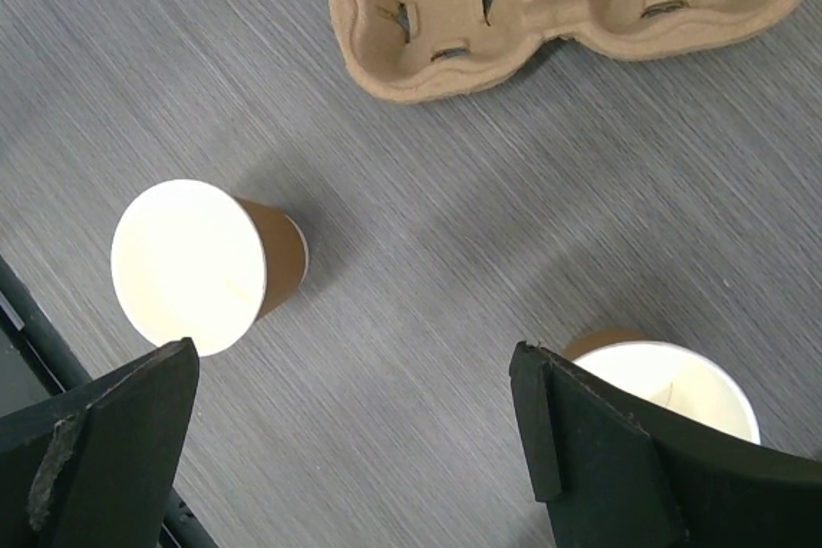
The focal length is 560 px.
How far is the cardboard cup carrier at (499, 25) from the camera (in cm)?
25.1
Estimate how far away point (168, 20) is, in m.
0.363
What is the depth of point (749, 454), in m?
0.077
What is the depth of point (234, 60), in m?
0.354
